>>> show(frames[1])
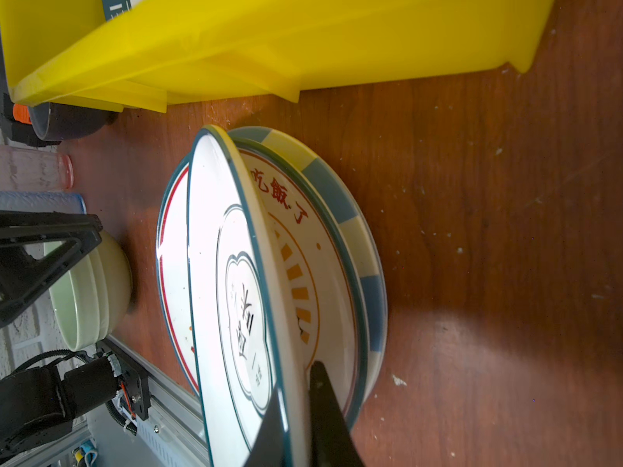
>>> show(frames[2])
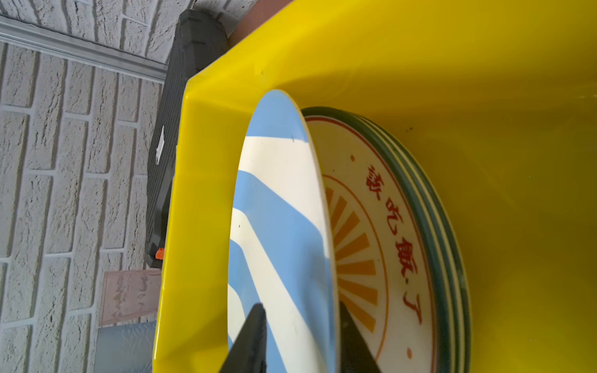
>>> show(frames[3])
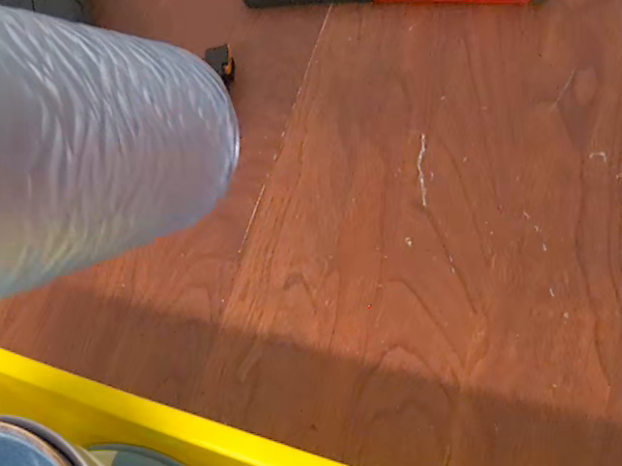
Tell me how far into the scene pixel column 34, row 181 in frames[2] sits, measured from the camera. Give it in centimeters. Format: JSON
{"value_cm": 53.3}
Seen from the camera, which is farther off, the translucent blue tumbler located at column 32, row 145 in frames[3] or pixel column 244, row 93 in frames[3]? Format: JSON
{"value": "pixel column 244, row 93 in frames[3]"}
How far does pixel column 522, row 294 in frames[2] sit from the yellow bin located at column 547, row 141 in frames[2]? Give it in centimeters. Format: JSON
{"value_cm": 5.7}
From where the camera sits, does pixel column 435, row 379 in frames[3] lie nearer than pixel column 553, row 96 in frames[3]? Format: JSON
{"value": true}
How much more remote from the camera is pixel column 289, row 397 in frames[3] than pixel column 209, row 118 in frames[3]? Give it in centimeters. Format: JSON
{"value_cm": 18.8}
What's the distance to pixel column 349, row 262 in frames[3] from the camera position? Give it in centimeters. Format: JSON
{"value_cm": 45.1}
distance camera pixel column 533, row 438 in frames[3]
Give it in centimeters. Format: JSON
{"value_cm": 39.1}
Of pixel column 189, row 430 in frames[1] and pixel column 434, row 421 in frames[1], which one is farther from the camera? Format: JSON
{"value": "pixel column 189, row 430 in frames[1]"}
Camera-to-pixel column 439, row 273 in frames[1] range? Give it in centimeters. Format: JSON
{"value_cm": 12.9}
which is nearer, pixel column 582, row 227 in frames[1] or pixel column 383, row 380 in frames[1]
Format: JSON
{"value": "pixel column 582, row 227 in frames[1]"}
